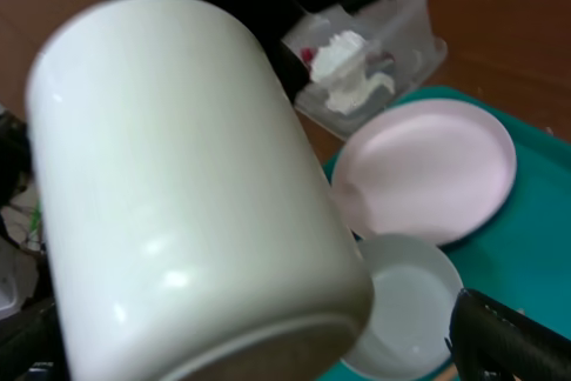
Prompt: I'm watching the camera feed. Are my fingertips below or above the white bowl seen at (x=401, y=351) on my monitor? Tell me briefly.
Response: The fingertips appear above the white bowl seen at (x=401, y=351) in the 2D image.

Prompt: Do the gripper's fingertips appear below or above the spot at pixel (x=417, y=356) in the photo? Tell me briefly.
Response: The gripper's fingertips appear above the spot at pixel (x=417, y=356) in the photo.

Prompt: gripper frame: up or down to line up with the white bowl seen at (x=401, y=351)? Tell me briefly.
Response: Shift down.

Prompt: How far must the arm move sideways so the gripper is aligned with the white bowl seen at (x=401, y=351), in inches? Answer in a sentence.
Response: The lateral shift required before the jaws line up with the white bowl seen at (x=401, y=351) is 4.4in right.

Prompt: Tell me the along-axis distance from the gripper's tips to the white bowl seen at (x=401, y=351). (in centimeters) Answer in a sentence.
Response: Counting only the direction the gripper points, the white bowl seen at (x=401, y=351) is ahead of the jaw tips by 15.6cm.

